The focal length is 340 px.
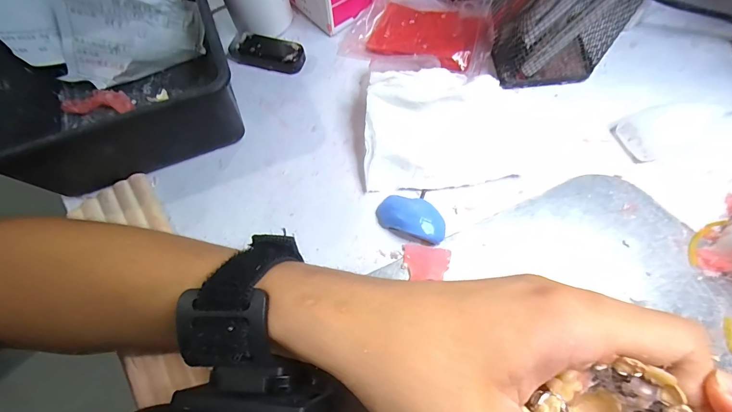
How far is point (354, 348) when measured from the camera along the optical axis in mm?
121

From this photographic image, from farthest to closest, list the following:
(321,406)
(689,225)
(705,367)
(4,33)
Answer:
(4,33) → (689,225) → (321,406) → (705,367)

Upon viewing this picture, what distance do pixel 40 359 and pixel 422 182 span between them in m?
1.328

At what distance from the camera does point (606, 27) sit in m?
0.235

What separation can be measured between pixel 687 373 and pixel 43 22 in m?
0.431

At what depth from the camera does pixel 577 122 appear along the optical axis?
0.257 meters

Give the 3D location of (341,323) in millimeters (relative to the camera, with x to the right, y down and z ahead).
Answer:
(-9, 42, 124)

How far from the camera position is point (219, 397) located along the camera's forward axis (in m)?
0.153

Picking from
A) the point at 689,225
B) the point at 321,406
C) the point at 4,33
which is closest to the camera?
the point at 321,406

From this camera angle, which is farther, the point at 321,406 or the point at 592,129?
the point at 592,129

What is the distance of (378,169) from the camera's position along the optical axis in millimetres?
235

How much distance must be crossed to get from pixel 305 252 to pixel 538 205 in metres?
0.159

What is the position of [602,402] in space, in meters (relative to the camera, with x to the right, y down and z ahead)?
(0.090, 0.075, 0.131)

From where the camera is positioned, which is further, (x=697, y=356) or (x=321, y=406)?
(x=321, y=406)

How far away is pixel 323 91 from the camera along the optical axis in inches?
10.94

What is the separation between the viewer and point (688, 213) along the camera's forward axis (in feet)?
0.746

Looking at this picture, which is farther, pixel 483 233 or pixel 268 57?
pixel 268 57

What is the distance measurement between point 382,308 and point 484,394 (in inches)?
1.67

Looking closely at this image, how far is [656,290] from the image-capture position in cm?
20.6

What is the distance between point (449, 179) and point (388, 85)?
3.04 inches

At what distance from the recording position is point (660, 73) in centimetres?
27.7

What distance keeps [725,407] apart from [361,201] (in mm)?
187

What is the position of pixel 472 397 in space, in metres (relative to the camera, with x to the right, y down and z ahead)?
(0.033, 0.060, 0.108)
